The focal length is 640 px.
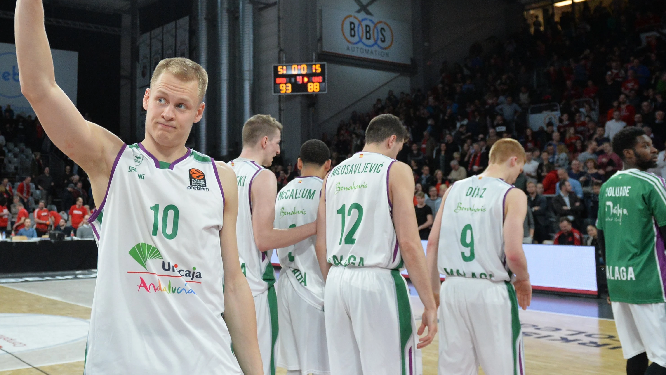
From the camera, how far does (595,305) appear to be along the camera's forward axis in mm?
9918

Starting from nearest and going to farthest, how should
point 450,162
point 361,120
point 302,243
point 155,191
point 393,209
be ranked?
point 155,191 → point 393,209 → point 302,243 → point 450,162 → point 361,120

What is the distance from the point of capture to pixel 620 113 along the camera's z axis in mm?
14100

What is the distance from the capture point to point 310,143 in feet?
13.8

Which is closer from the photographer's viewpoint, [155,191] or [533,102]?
[155,191]

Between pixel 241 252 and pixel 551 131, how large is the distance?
13.4 m

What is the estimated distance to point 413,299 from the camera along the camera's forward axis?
10.6 m

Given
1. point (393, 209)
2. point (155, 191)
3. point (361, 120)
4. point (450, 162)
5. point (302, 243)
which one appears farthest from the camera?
point (361, 120)

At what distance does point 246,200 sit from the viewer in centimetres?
380

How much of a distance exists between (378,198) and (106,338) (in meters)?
1.87

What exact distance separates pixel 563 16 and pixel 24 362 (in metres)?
19.3

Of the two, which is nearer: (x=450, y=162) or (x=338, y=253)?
(x=338, y=253)

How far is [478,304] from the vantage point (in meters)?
3.80

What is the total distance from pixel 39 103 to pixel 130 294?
2.06 feet

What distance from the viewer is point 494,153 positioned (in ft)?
13.4

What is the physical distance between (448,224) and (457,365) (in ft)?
2.82

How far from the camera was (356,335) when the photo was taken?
3.44m

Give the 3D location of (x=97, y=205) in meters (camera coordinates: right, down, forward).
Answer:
(-0.75, 0.06, 2.06)

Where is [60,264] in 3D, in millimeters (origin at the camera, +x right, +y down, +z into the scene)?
(-6848, 1936, 16186)

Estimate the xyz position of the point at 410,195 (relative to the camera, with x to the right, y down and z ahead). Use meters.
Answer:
(0.41, 0.04, 3.45)

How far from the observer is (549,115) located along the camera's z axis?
16.9 meters

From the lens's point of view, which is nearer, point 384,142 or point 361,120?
point 384,142

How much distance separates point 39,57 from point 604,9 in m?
20.4
